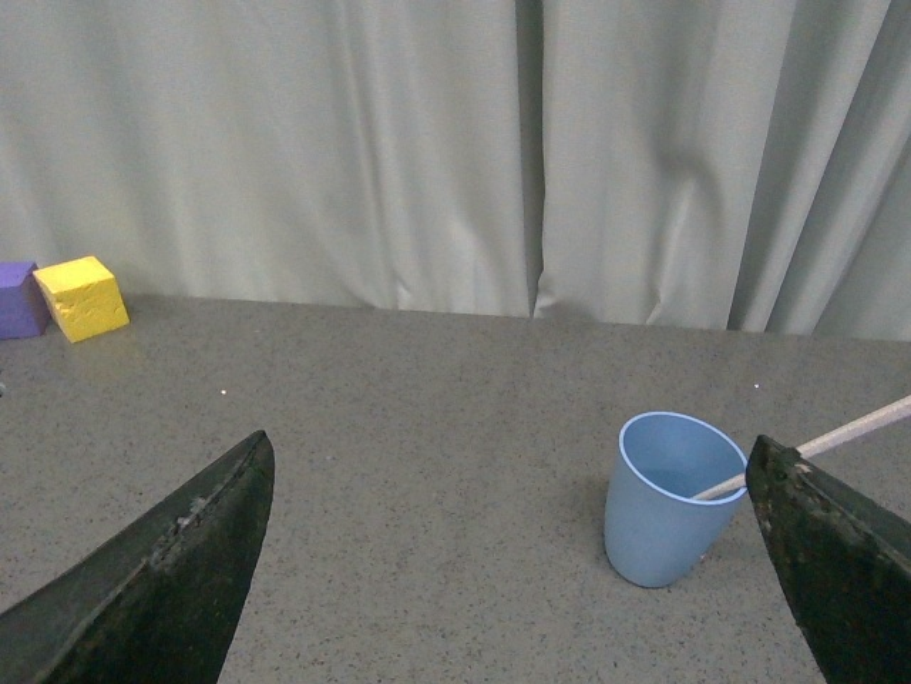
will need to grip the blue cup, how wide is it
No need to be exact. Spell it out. Three inches
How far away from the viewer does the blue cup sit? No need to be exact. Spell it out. Thirteen inches
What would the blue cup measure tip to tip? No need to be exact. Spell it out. Five inches
